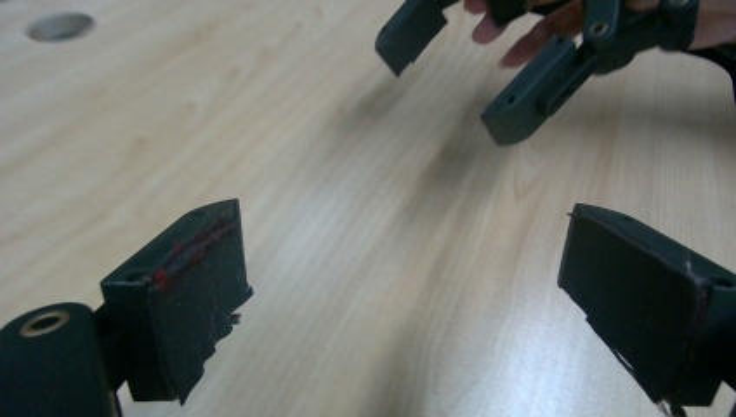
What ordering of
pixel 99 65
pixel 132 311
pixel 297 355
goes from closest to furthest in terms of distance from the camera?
pixel 132 311
pixel 297 355
pixel 99 65

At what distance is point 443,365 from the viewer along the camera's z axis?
160mm

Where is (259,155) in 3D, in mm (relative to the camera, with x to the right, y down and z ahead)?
(-67, -33, 233)

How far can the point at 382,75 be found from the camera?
0.958ft

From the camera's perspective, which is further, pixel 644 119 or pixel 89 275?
pixel 644 119

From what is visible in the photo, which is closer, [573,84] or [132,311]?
[132,311]

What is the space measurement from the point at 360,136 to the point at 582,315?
0.161 metres

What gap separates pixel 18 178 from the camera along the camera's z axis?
214 mm

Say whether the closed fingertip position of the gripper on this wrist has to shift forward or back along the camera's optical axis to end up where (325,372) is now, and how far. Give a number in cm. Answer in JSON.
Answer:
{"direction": "forward", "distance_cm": 4.3}

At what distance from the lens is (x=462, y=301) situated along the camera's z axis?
0.179 metres

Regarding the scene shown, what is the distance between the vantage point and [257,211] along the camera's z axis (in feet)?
0.678

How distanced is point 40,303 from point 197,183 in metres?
0.090

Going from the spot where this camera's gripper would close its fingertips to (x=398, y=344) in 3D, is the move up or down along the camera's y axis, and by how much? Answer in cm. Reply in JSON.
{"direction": "down", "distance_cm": 5.2}

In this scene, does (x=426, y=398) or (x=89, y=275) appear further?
(x=89, y=275)

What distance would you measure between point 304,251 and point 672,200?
0.717ft

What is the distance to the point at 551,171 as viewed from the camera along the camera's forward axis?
0.235 meters

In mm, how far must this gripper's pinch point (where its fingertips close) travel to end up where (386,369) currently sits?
75

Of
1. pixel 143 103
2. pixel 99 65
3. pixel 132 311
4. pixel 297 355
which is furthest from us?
pixel 99 65

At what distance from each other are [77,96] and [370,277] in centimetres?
24.5

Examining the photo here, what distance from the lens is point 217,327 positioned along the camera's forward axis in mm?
81

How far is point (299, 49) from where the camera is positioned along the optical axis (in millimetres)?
308

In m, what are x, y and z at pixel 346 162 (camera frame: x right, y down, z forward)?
(-0.013, -0.029, 0.232)

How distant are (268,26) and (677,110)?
335 millimetres

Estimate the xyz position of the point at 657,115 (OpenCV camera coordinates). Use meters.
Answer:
(0.213, -0.069, 0.275)

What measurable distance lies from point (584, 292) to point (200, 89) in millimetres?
273

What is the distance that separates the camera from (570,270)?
0.087 m

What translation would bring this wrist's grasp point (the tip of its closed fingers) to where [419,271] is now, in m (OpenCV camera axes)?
(0.016, 0.024, 0.074)
